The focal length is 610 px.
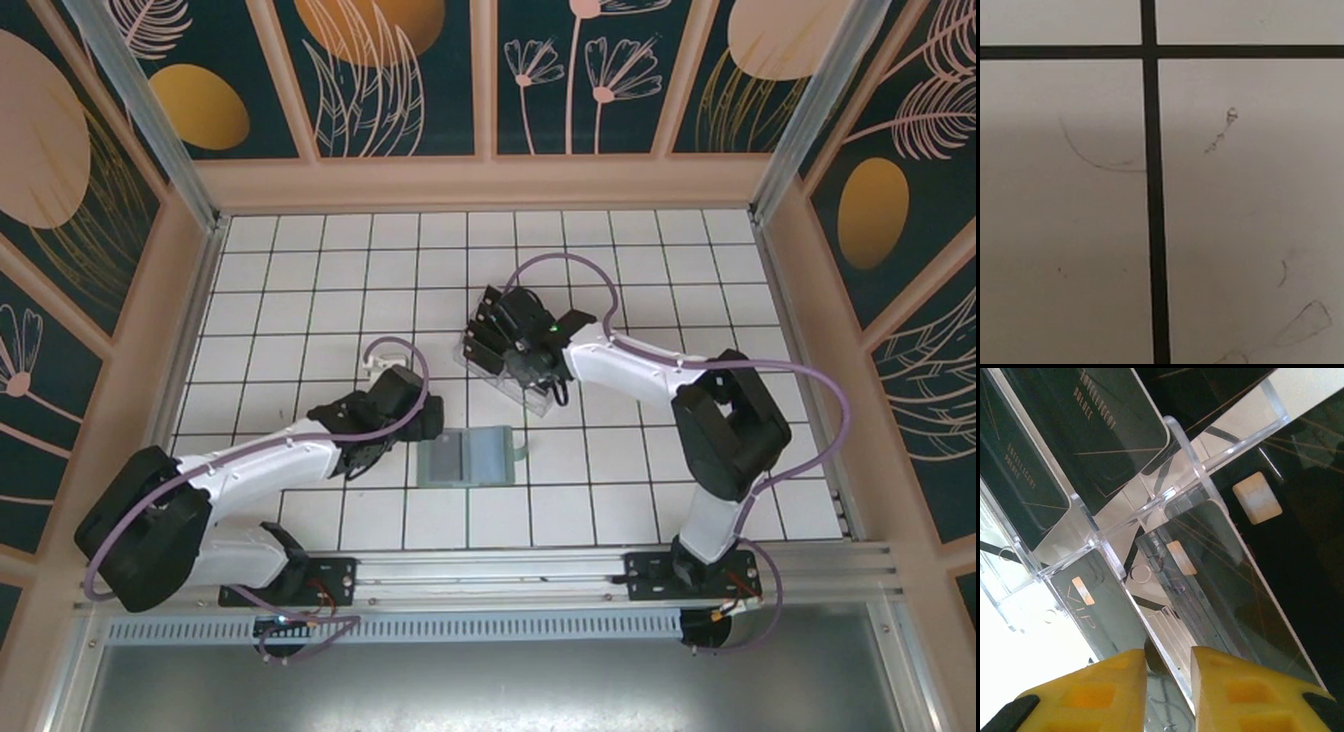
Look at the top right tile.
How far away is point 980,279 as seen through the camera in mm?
143

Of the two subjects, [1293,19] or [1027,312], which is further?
[1293,19]

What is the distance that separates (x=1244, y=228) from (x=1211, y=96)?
35mm

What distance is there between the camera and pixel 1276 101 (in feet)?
0.522

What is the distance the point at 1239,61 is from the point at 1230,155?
26mm

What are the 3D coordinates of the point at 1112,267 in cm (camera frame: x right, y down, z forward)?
(-1.2, 2.0, 14.7)

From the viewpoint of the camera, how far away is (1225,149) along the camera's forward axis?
0.509 feet

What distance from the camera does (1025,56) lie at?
156 mm

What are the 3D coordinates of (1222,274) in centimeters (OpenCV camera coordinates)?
(1.5, 2.2, 14.8)

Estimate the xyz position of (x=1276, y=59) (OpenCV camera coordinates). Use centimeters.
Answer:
(3.0, -3.2, 16.2)

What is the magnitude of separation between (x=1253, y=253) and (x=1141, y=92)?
0.049m

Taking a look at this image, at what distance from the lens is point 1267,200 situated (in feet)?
0.503

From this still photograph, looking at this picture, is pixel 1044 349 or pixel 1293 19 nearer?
pixel 1044 349

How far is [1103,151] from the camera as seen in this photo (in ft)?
0.500

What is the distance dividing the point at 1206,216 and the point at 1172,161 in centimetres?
1.6

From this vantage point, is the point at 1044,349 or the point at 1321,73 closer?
the point at 1044,349

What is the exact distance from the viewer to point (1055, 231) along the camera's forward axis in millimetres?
147

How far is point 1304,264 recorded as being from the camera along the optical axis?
0.494 ft

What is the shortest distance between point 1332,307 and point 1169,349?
4.1cm

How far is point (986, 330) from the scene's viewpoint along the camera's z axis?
0.141 m

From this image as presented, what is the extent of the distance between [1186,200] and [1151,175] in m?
0.011
